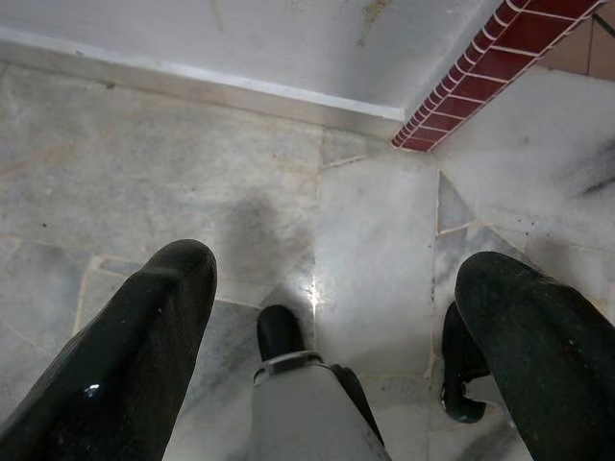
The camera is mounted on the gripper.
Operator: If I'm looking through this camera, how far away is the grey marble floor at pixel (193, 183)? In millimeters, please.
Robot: 662 millimeters.
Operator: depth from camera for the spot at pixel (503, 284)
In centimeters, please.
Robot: 8.3 centimeters.
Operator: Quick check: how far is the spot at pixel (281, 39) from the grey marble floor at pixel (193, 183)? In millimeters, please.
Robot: 292 millimeters.
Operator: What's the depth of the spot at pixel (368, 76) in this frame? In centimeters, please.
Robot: 51.3 centimeters.
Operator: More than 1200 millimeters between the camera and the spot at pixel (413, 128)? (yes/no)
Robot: No.
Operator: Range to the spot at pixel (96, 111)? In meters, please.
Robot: 0.664 meters.
